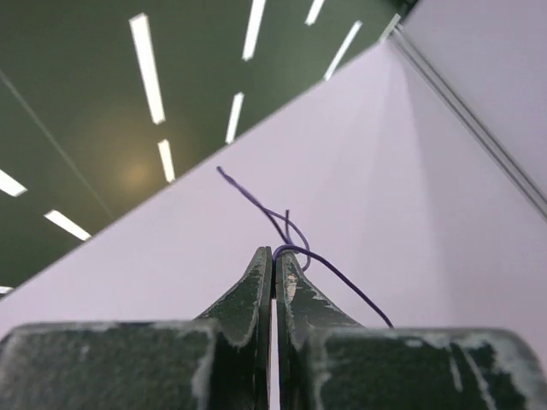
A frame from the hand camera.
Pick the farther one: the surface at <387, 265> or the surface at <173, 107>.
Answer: The surface at <173, 107>.
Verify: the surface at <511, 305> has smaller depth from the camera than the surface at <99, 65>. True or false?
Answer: True.
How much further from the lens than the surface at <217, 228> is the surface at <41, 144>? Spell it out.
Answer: Eight hundred thirty-three millimetres.
